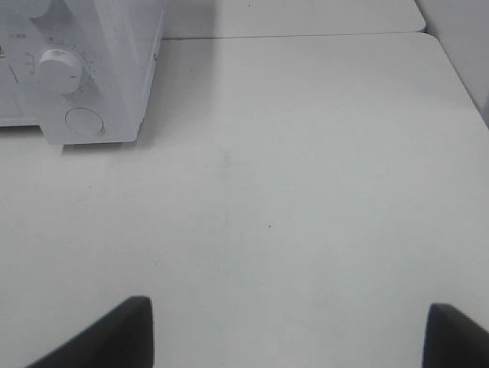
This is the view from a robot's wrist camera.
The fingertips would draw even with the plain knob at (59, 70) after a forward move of 0.335 meters.
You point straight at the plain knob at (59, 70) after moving 0.198 meters to the left and 0.037 meters up.
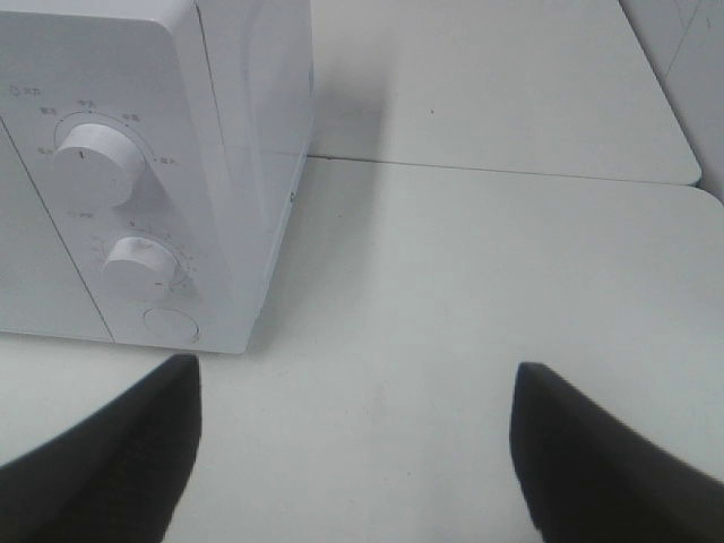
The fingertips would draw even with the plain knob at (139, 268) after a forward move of 0.180 meters.
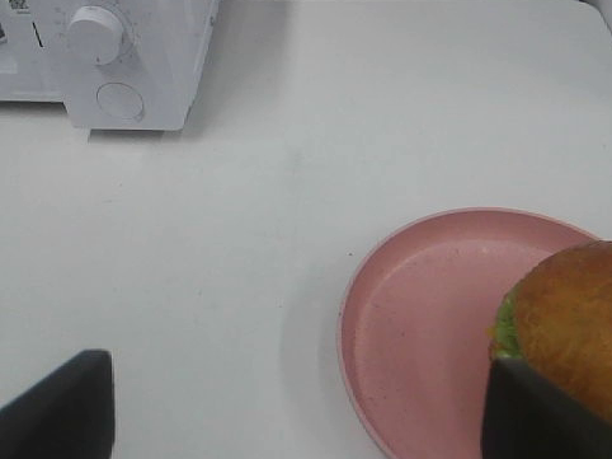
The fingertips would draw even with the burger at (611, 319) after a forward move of 0.161 meters.
